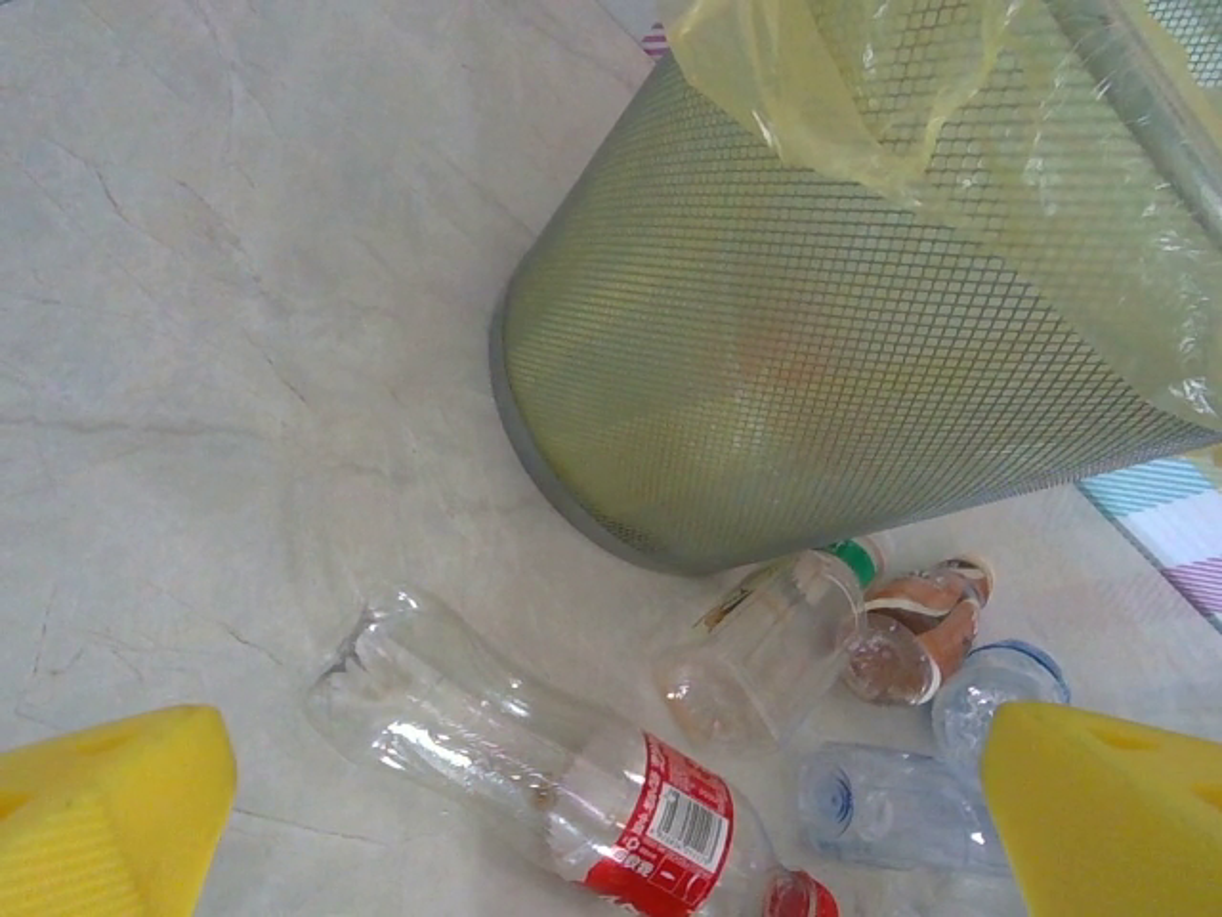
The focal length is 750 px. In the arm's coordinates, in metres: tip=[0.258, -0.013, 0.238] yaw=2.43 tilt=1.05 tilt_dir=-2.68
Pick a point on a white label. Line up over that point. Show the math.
White label: at (684, 826)
Going straight down, the gripper lands at: (246, 805)
Offset right in the picture ≈ 0.140 m
Offset up in the picture ≈ -0.006 m
Picture right, in the arm's axes = (cos(yaw), sin(yaw)) = (cos(2.43), sin(2.43)) = (-0.757, 0.653)
Picture up, in the arm's axes = (-sin(yaw), cos(yaw)) = (-0.653, -0.757)
Move = offset right × picture right + offset up × picture up = 0.140 × (-0.757, 0.653) + (-0.006) × (-0.653, -0.757) = (-0.102, 0.096) m
Target = tip + move = (0.258, -0.013) + (-0.102, 0.096) = (0.156, 0.083) m
Length of the move = √((-0.102)² + 0.096²) = 0.140 m
Lined up before the move (within 0.02 m)? 0.140 ≥ 0.02, so no
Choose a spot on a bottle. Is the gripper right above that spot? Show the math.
Bottle: at (592, 797)
Going straight down, the gripper lands at: (246, 805)
Offset right in the picture ≈ 0.112 m
Offset up in the picture ≈ 0.004 m
Picture right, in the arm's axes = (cos(yaw), sin(yaw)) = (cos(2.43), sin(2.43)) = (-0.757, 0.653)
Picture up, in the arm's axes = (-sin(yaw), cos(yaw)) = (-0.653, -0.757)
Move = offset right × picture right + offset up × picture up = 0.112 × (-0.757, 0.653) + 0.004 × (-0.653, -0.757) = (-0.087, 0.070) m
Target = tip + move = (0.258, -0.013) + (-0.087, 0.070) = (0.171, 0.057) m
Length of the move = √((-0.087)² + 0.070²) = 0.112 m
Lined up (within 0.02 m)? 0.112 ≥ 0.02, so no
